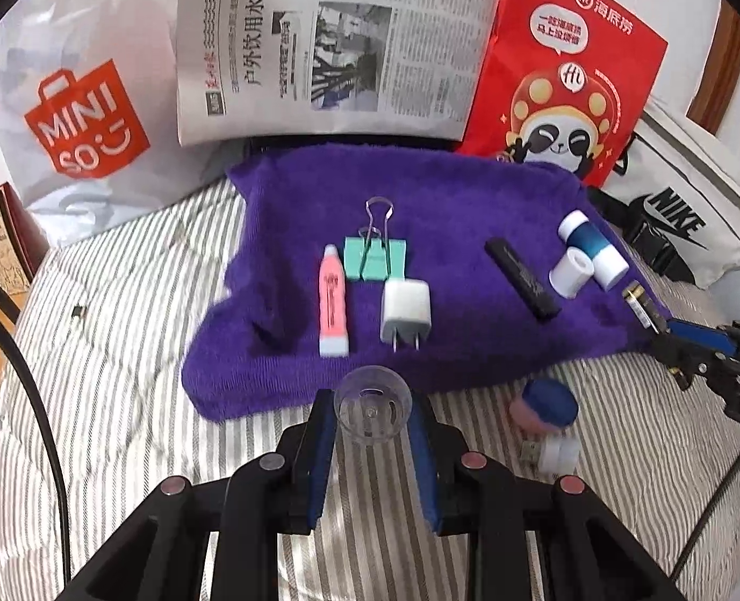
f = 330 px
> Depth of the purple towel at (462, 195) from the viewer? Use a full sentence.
The camera's distance to the purple towel at (462, 195) comes out to 303 mm.
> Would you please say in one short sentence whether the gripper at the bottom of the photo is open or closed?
The gripper is partly open, with a gap between its jaws.
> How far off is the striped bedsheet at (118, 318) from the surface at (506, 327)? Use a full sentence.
The Euclidean distance from the surface at (506, 327) to the striped bedsheet at (118, 318) measures 276 mm.
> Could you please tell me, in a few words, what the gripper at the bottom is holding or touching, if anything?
A clear, round plastic object
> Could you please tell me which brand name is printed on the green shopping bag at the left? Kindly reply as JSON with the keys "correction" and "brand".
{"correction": "The bag at the left is white, not green.", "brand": "MINISO"}
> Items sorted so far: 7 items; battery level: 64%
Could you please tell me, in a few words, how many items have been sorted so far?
7 items
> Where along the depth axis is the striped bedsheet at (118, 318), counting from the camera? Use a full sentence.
In camera coordinates, the striped bedsheet at (118, 318) has a depth of 186 mm.
